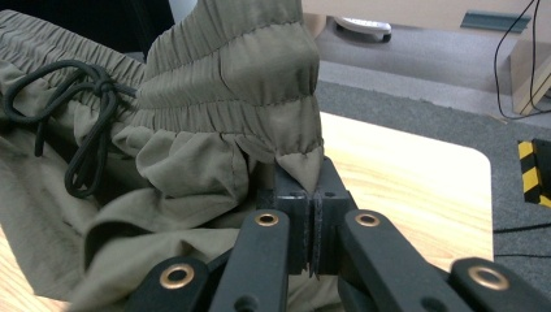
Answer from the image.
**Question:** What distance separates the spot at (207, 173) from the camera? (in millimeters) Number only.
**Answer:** 136

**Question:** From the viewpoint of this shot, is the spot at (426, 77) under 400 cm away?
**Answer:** Yes.

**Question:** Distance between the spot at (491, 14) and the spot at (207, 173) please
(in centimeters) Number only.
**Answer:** 141.9

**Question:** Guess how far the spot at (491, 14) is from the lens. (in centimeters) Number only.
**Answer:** 109.6

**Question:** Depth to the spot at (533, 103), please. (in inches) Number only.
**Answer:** 48.5

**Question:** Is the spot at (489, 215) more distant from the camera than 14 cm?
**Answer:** Yes.

